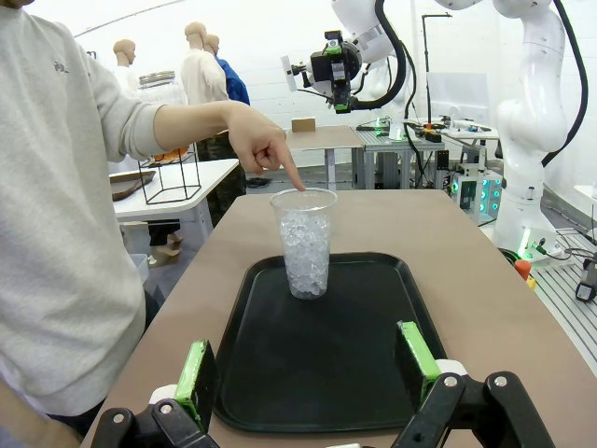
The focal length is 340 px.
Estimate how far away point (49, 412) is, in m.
0.309
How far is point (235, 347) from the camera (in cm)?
40.6
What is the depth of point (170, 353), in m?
0.397
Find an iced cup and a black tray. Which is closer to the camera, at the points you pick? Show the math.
Iced cup: pixel (307, 243), depth ≈ 44.5 cm
Black tray: pixel (281, 374), depth ≈ 36.5 cm
Depths: 36.5 < 44.5
Answer: black tray
